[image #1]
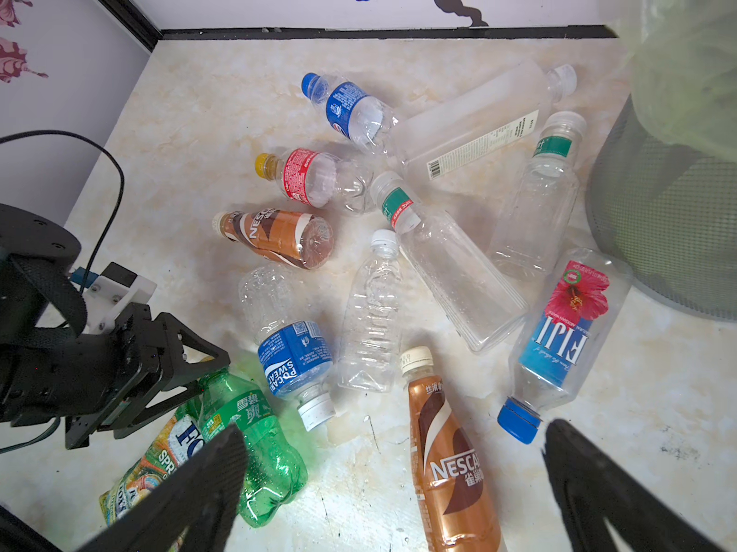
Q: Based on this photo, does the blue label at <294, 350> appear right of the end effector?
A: Nope
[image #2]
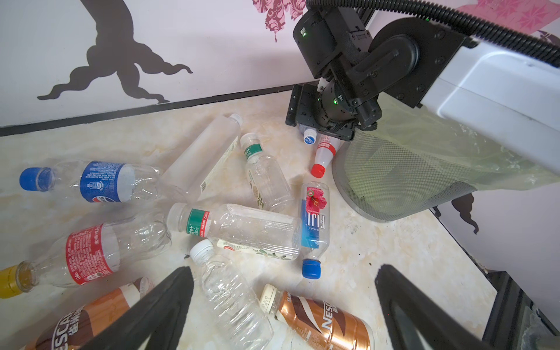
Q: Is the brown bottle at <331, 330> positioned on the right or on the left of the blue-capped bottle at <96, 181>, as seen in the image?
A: Right
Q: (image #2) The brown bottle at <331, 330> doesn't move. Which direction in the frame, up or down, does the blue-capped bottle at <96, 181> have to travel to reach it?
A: Down
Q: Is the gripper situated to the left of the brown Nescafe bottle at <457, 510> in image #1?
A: Yep
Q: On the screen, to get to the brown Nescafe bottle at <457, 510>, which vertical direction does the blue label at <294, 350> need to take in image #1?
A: Down
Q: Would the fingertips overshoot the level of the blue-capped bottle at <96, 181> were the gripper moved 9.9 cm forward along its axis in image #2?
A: Nope
